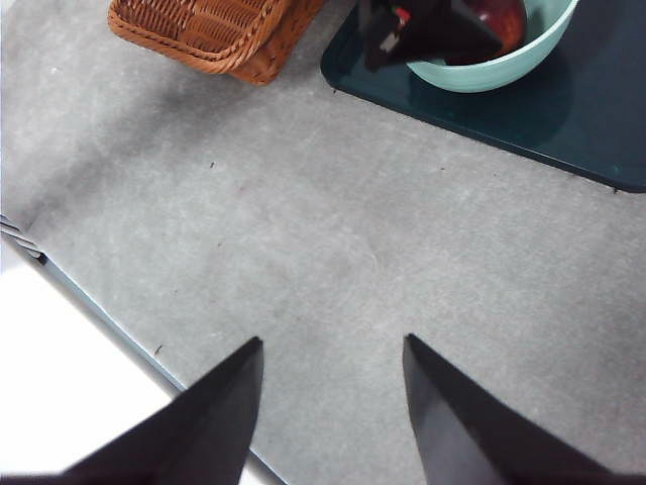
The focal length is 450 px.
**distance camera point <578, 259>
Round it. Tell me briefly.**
26cm from the camera.

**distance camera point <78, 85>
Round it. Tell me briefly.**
50cm from the camera.

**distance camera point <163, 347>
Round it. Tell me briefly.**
35cm from the camera.

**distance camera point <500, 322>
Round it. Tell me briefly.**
27cm from the camera.

